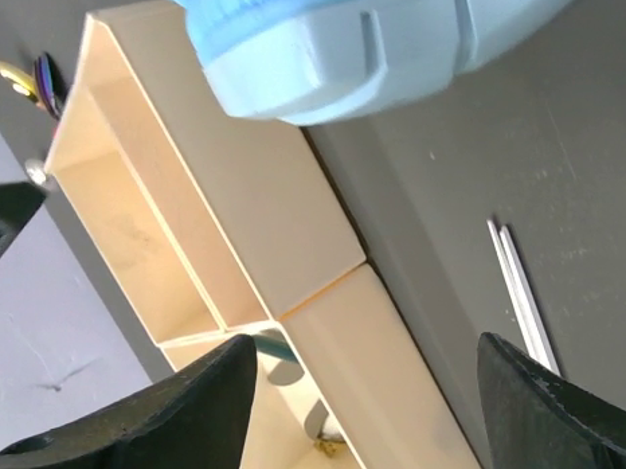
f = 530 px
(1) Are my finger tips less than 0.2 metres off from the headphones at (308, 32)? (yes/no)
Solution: Yes
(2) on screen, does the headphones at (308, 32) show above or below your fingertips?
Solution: Above
